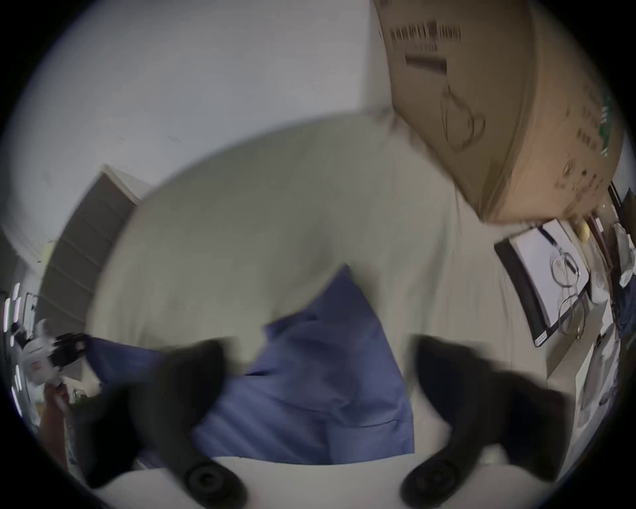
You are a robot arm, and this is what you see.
point (421, 168) depth from viewpoint (mm): 303
point (279, 276) depth from viewpoint (mm): 247
point (258, 121) depth from viewpoint (mm): 603
point (390, 232) depth from viewpoint (mm): 246
